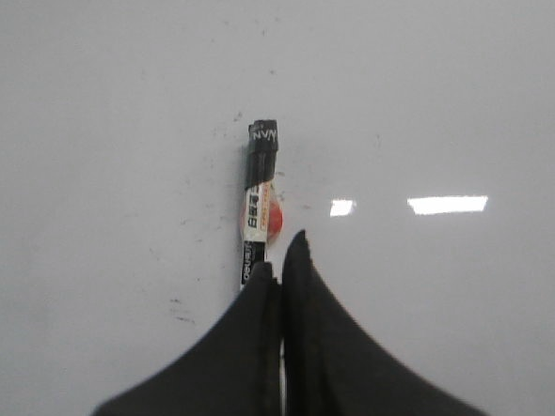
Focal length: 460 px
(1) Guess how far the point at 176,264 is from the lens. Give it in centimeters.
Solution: 32.8
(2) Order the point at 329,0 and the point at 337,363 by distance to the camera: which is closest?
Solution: point at 337,363
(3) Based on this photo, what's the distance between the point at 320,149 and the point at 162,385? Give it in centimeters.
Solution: 27.6
